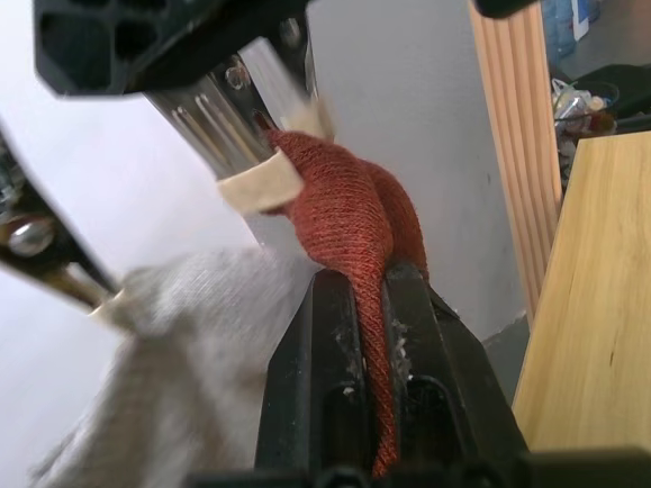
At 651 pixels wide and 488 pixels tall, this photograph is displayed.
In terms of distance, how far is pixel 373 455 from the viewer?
0.198 feet

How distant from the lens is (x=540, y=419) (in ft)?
0.688

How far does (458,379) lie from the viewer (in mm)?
62

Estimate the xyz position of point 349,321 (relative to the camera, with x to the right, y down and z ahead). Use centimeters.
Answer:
(0.4, 1.3, 7.2)

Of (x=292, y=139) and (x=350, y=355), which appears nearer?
(x=350, y=355)

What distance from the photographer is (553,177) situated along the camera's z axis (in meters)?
0.334

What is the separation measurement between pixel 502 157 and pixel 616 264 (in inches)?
4.50

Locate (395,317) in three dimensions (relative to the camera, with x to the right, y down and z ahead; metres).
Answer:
(0.011, 0.012, 0.071)

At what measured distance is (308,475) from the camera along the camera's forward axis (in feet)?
0.163

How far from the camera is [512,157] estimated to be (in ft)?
1.098

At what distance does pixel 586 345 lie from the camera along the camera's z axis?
232 mm

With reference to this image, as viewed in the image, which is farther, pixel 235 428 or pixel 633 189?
pixel 633 189

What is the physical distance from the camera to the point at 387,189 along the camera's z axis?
0.341 feet

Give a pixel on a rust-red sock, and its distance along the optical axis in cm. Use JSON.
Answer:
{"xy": [342, 213], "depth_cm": 9.0}

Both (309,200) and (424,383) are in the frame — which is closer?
(424,383)

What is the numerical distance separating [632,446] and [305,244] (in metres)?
0.188

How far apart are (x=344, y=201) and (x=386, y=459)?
0.048 metres
